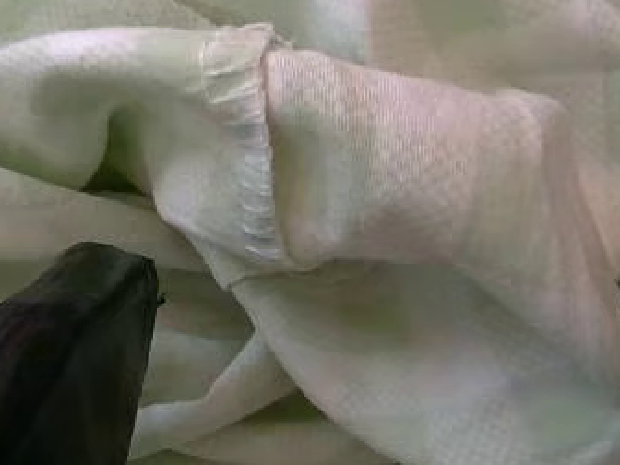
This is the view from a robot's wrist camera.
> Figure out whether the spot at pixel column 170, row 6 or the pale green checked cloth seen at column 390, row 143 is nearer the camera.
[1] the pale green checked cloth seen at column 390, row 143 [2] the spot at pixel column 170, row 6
[1] the pale green checked cloth seen at column 390, row 143
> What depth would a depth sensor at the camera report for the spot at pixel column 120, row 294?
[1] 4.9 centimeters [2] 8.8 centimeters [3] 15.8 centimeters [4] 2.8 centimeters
[2] 8.8 centimeters
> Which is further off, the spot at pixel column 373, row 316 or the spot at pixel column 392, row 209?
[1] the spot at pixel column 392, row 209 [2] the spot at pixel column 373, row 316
[2] the spot at pixel column 373, row 316
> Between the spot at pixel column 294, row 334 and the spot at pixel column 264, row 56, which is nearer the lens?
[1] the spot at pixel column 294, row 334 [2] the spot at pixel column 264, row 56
[2] the spot at pixel column 264, row 56
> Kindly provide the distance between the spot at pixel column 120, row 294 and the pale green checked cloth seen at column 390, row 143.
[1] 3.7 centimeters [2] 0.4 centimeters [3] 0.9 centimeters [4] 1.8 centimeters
[1] 3.7 centimeters
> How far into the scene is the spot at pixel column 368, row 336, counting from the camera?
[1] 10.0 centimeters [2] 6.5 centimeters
[1] 10.0 centimeters
